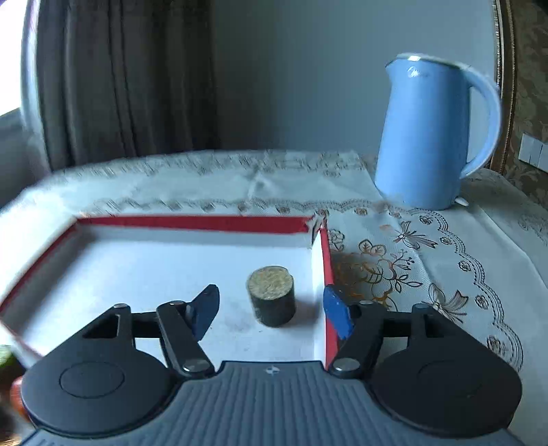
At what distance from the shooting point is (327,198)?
1.203 ft

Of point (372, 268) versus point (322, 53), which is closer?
point (372, 268)

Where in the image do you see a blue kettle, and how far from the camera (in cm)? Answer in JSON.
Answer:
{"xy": [431, 137], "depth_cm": 29.5}

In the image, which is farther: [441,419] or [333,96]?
[333,96]

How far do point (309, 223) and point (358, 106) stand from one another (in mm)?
876

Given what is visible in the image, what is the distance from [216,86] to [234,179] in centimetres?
95.3

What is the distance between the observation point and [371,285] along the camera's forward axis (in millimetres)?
223

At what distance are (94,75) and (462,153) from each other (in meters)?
1.029

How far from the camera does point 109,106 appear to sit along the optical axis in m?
0.704

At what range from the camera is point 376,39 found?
0.734 m

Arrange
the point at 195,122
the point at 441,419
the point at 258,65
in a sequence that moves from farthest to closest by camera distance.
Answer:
the point at 195,122, the point at 258,65, the point at 441,419

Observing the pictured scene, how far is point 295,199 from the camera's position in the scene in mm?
365

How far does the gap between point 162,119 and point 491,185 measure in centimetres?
119.0

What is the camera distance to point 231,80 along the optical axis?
1064 mm

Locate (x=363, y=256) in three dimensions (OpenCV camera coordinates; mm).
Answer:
(95, 29, 257)

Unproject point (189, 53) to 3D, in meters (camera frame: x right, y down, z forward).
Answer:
(-0.394, -0.828, 0.959)

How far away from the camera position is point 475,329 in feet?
0.540

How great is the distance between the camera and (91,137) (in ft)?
2.234
